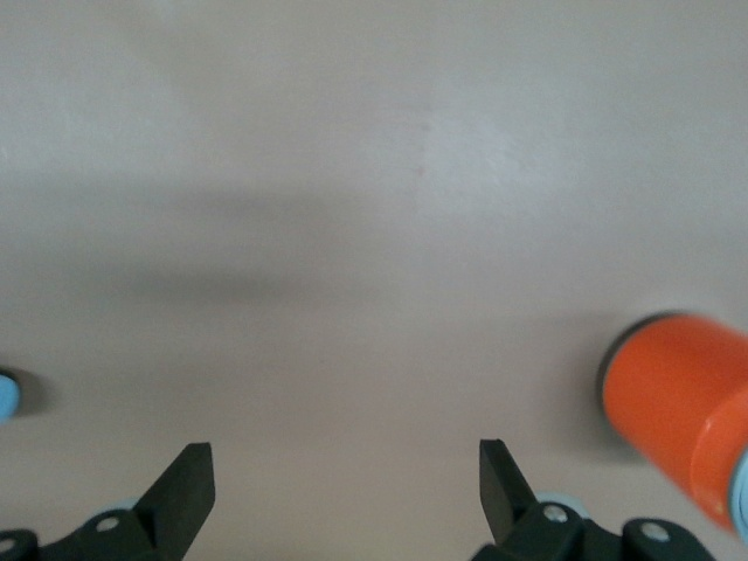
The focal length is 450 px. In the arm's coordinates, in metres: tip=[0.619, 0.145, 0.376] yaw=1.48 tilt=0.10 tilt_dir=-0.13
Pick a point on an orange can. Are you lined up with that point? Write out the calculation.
Orange can: at (673, 373)
Going straight down, the gripper lands at: (365, 264)
Gap right in the image ≈ 0.318 m
Gap up in the image ≈ -0.101 m
Image right, in the arm's axes = (cos(yaw), sin(yaw)) = (cos(1.48), sin(1.48)) = (0.091, 0.996)
Image up, in the arm's axes = (-sin(yaw), cos(yaw)) = (-0.996, 0.091)
Move = gap right × image right + gap up × image up = 0.318 × (0.091, 0.996) + (-0.101) × (-0.996, 0.091) = (0.130, 0.308) m
New position = tip + move = (0.619, 0.145) + (0.130, 0.308) = (0.749, 0.453) m
Distance to move = √(0.130² + 0.308²) = 0.334 m
Lined up (within 0.02 m)? 0.334 ≥ 0.02, so no
